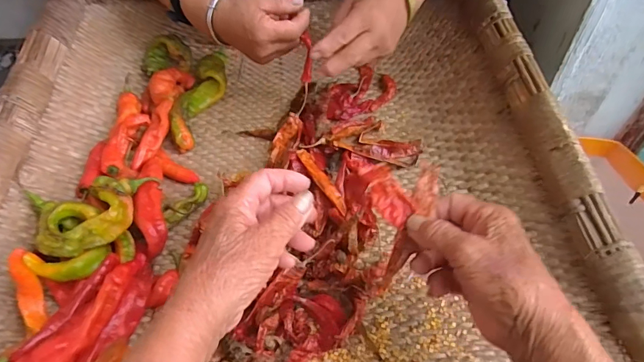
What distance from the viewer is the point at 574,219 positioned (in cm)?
38.0

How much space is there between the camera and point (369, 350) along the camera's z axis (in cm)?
37.1

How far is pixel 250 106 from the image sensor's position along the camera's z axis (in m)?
0.584

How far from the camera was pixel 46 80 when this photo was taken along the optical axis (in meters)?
0.490

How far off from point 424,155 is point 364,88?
0.138 m

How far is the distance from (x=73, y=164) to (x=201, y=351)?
13.64 inches

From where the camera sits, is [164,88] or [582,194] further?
[164,88]

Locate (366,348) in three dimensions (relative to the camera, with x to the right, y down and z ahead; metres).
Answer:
(0.040, 0.150, 0.373)

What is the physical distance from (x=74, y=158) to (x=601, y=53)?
0.775 meters

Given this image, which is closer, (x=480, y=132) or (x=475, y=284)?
(x=475, y=284)

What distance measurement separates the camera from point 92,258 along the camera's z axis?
1.269ft

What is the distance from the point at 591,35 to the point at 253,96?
516 millimetres

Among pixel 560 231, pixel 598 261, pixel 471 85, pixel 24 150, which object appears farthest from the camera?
pixel 471 85

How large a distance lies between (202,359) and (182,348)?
0.020 meters

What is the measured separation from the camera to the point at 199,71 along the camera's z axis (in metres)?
0.579

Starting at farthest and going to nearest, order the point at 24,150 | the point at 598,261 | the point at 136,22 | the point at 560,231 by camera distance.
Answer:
1. the point at 136,22
2. the point at 24,150
3. the point at 560,231
4. the point at 598,261

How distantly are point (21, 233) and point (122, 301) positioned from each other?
0.490 feet

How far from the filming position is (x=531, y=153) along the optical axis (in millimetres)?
426

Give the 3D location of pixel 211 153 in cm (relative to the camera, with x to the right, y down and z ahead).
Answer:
(-14.0, -3.4, 52.7)

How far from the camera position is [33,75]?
0.478m

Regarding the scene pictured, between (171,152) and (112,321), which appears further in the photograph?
(171,152)

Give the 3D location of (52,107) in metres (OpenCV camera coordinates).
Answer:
(-0.318, -0.087, 0.491)

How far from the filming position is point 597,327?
0.347 meters
